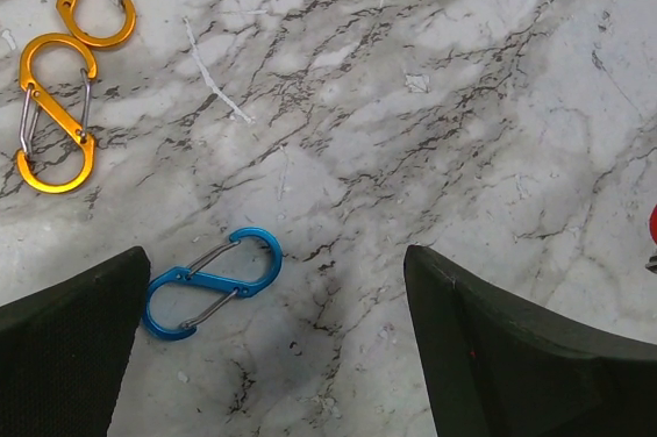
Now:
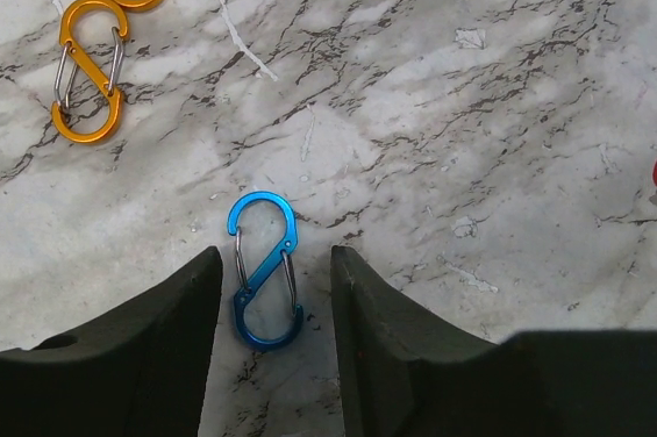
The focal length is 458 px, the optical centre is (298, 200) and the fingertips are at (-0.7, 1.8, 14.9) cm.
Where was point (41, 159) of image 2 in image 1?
[3, 212]
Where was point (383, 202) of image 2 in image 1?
[350, 234]
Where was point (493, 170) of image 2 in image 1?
[438, 200]
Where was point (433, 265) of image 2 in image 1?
[394, 287]
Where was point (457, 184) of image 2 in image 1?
[410, 214]
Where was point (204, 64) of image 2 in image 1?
[177, 106]
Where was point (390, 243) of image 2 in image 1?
[358, 270]
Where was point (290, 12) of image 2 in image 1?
[259, 54]
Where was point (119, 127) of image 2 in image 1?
[92, 173]
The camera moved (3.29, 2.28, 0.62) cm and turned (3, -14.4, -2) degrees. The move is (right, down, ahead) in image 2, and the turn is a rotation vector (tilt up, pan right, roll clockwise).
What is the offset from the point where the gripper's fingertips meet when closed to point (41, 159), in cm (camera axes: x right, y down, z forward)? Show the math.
Same point in image 1: (3, 212)
Lens distortion: small
With the camera's turn undone = (3, 212) rotated by (-3, 14.4, 2) degrees = (145, 226)
Disparity in x = 145 − 41 = 104 px
Pixels from centre = 145 − 298 = -153 px
Depth = (focal length × move right − pixels from centre × move ahead) / disparity = (458 × 3.29 − (-153) × 0.62) / 104 = (1506.82 − (-94.86)) / 104 = 1601.68 / 104 = 15.4 cm
Right of the camera ≈ -8.8 cm
Down from the camera ≈ -1.4 cm
From the fingertips = (right, down, depth) − fingertips = (-8.8, -1.4, 15.4) − (-0.7, 1.8, 14.9) = (-8.1, -3.2, 0.5) cm
Between the fingers? no
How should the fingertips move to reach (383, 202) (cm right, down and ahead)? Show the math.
Same point in image 1: (350, 234)
Lens distortion: small
With the camera's turn undone = (350, 234) rotated by (-3, 14.4, 2) degrees = (472, 265)
Disparity in x = 472 − 383 = 89 px
Pixels from centre = 472 − 298 = 174 px
Depth = (focal length × move right − pixels from centre × move ahead) / disparity = (458 × 3.29 − 174 × 0.62) / 89 = (1506.82 − 107.88) / 89 = 1398.94 / 89 = 15.7 cm
Right of the camera = (x − centre x) × depth / focal length = (383 − 298) × 15.7 / 458 = 2.9 cm
Down from the camera = (y − centre y) × depth / focal length = (202 − 200) × 15.7 / 458 = 0.1 cm
From the fingertips = (right, down, depth) − fingertips = (2.9, 0.1, 15.7) − (-0.7, 1.8, 14.9) = (3.6, -1.7, 0.8) cm
Between the fingers? no
